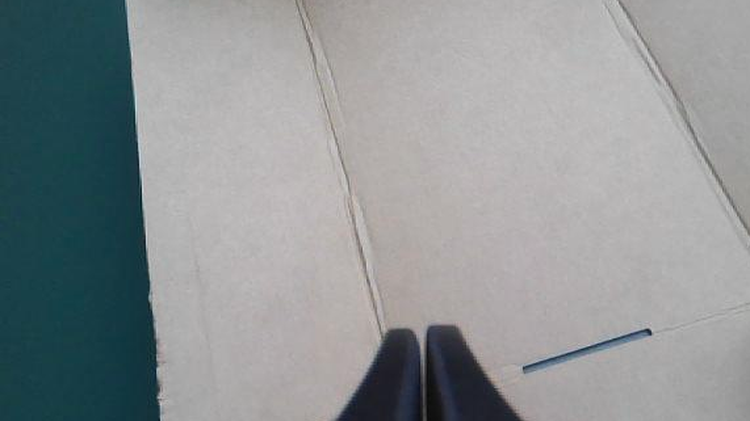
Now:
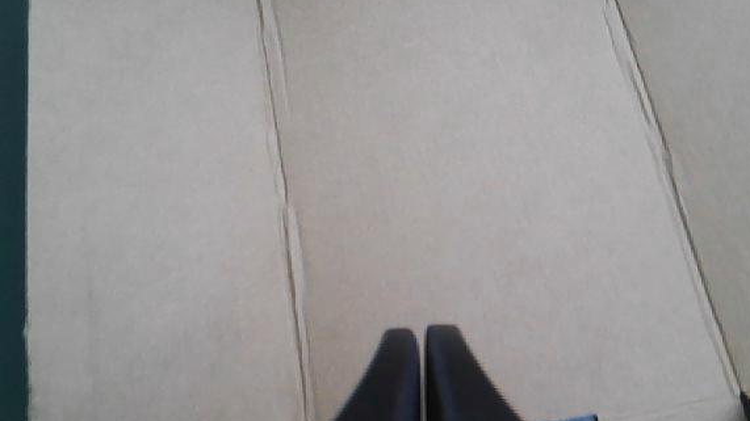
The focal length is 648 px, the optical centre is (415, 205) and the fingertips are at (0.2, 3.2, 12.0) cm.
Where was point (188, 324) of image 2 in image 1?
[278, 289]
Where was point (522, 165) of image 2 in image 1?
[550, 134]
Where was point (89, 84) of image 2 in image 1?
[183, 115]
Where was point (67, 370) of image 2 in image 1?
[185, 326]
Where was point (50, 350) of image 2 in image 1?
[170, 311]
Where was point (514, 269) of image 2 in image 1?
[555, 218]
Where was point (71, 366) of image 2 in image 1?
[188, 323]
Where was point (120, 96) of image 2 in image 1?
[207, 122]
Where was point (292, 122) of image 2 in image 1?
[347, 130]
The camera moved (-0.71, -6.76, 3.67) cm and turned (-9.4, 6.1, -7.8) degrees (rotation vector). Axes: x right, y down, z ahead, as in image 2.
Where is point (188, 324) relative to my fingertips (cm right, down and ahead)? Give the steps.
Same point in image 1: (278, 289)
Lens distortion: small
With the camera's turn undone = (278, 289) rotated by (9.4, -6.1, 7.8) degrees = (202, 159)
Shift in y = 159 - 324 = -165 px
Pixels from centre = 159 - 205 = -46 px
Depth = (focal length * move down - pixels from centre * move ahead) / shift = (648 * (-6.76) - (-46) * 3.67) / (-165) = (-4380.48 - (-168.82)) / (-165) = -4211.66 / (-165) = 25.5 cm
Right of the camera = (x - centre x) * depth / focal length = (188 - 415) * 25.5 / 648 = -8.9 cm
Down from the camera = (y - centre y) * depth / focal length = (324 - 205) * 25.5 / 648 = 4.7 cm
Offset = (right, down, depth) - fingertips = (-8.9, 4.7, 25.5) - (0.2, 3.2, 12.0) = (-9.1, 1.5, 13.5) cm
Would the fingertips close on that exact spot? no
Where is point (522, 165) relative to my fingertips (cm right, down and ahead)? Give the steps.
Same point in image 1: (550, 134)
Lens distortion: small
With the camera's turn undone = (550, 134) rotated by (9.4, -6.1, 7.8) degrees = (498, 41)
Shift in y = 41 - 165 = -124 px
Pixels from centre = 41 - 205 = -164 px
Depth = (focal length * move down - pixels from centre * move ahead) / shift = (648 * (-6.76) - (-164) * 3.67) / (-124) = (-4380.48 - (-601.88)) / (-124) = -3778.6 / (-124) = 30.5 cm
Right of the camera = (x - centre x) * depth / focal length = (522 - 415) * 30.5 / 648 = 5.0 cm
Down from the camera = (y - centre y) * depth / focal length = (165 - 205) * 30.5 / 648 = -1.9 cm
Offset = (right, down, depth) - fingertips = (5.0, -1.9, 30.5) - (0.2, 3.2, 12.0) = (4.8, -5.1, 18.5) cm
Would the fingertips close on that exact spot? no
